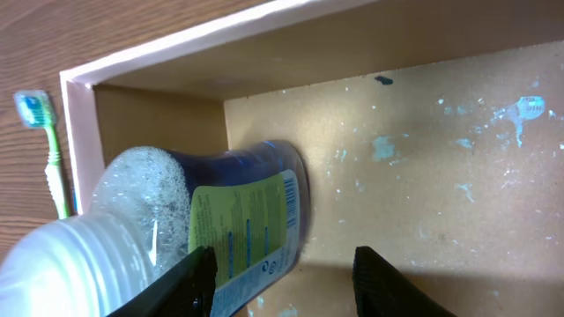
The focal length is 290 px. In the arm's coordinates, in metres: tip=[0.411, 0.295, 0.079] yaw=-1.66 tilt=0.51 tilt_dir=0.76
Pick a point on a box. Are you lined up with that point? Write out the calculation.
Box: pixel (427, 139)
Spot straight below the gripper: (333, 203)
Offset right in the picture ≈ 0.048 m
Offset up in the picture ≈ 0.039 m
Picture right, in the arm's axes = (cos(yaw), sin(yaw)) = (cos(-1.66), sin(-1.66)) = (-0.089, -0.996)
Picture up, in the arm's axes = (-sin(yaw), cos(yaw)) = (0.996, -0.089)
Move = offset right * picture right + offset up * picture up = 0.048 * (-0.089, -0.996) + 0.039 * (0.996, -0.089) = (0.035, -0.051) m
Goal = tip + move = (0.411, 0.295) + (0.035, -0.051) = (0.446, 0.244) m
Length of the move = sqrt(0.035^2 + (-0.051)^2) = 0.062 m
Lined up (within 0.02 m)? 0.062 >= 0.02, so no
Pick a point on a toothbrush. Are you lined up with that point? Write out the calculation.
Toothbrush: pixel (36, 111)
Spot straight below the gripper: (333, 203)
Offset right in the picture ≈ -0.277 m
Offset up in the picture ≈ 0.059 m
Picture right, in the arm's axes = (cos(yaw), sin(yaw)) = (cos(-1.66), sin(-1.66)) = (-0.089, -0.996)
Picture up, in the arm's axes = (-sin(yaw), cos(yaw)) = (0.996, -0.089)
Move = offset right * picture right + offset up * picture up = -0.277 * (-0.089, -0.996) + 0.059 * (0.996, -0.089) = (0.083, 0.271) m
Goal = tip + move = (0.411, 0.295) + (0.083, 0.271) = (0.494, 0.566) m
Length of the move = sqrt(0.083^2 + 0.271^2) = 0.283 m
Lined up (within 0.02 m)? 0.283 >= 0.02, so no
